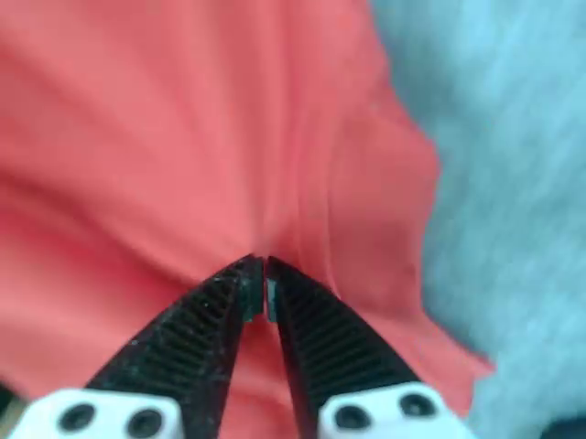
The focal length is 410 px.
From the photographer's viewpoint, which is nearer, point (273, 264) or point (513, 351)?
point (273, 264)

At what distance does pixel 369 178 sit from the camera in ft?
0.32

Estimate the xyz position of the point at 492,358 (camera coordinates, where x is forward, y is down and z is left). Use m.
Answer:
(0.146, 0.051, -0.072)

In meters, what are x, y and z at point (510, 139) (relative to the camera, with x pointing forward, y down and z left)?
(0.089, -0.016, -0.047)

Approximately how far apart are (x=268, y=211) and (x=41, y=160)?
61 millimetres

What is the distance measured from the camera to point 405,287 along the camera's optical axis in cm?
12.3

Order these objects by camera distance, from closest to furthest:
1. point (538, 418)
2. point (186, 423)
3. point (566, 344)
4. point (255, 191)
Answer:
point (186, 423) → point (255, 191) → point (566, 344) → point (538, 418)

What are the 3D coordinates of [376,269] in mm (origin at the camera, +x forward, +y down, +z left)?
(119, 16, -25)

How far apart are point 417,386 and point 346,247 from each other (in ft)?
0.14

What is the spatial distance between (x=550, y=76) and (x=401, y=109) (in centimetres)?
2.8

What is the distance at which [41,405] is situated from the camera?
73 millimetres

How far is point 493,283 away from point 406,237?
0.03 meters

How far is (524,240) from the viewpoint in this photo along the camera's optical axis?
0.352 feet

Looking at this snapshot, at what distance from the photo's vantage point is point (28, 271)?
127 millimetres

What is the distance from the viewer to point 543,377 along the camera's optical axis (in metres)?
0.15

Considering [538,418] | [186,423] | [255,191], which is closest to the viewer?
[186,423]

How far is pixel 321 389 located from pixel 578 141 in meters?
0.07

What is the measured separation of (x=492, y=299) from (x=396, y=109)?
72mm

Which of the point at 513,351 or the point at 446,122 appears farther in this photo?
the point at 513,351

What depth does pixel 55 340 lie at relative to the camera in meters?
0.14

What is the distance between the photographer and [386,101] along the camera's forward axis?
3.37 inches

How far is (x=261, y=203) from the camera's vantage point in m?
0.11

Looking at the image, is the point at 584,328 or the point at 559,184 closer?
the point at 559,184
